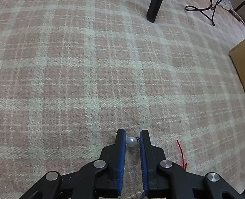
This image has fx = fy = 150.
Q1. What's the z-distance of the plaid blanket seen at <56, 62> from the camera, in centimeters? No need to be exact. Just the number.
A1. 13

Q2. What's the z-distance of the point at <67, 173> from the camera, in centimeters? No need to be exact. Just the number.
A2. 10

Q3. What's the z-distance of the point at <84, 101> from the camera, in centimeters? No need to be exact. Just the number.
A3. 13

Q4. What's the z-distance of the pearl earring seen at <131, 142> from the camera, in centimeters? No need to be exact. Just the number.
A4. 12

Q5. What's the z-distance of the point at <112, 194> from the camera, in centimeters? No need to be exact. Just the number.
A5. 7

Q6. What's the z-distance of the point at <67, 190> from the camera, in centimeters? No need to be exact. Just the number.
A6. 7

